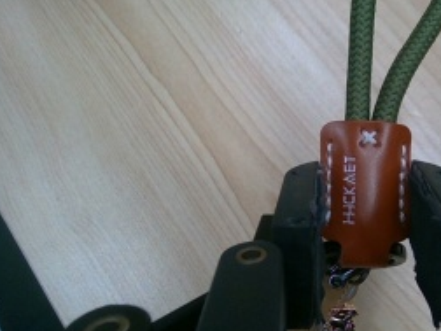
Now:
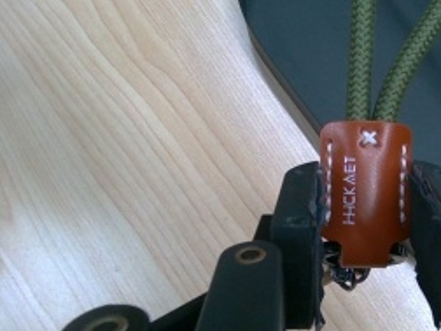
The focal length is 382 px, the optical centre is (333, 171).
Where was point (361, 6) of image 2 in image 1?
moved
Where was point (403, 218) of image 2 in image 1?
moved
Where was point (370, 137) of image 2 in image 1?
moved
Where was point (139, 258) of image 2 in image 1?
[266, 19]
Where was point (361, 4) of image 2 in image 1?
moved
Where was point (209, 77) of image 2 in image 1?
out of view
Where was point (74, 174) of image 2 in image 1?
out of view
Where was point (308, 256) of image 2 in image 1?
on the gripper
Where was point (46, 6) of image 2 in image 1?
out of view
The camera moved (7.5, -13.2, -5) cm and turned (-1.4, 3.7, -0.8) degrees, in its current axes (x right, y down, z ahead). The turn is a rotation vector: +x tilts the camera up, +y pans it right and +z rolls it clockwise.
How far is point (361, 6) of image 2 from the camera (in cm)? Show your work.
In image 1: it moved, so can't triangulate
Depth ≈ 9.8 cm
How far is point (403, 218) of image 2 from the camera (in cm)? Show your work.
In image 1: it moved, so can't triangulate
Depth ≈ 10.0 cm
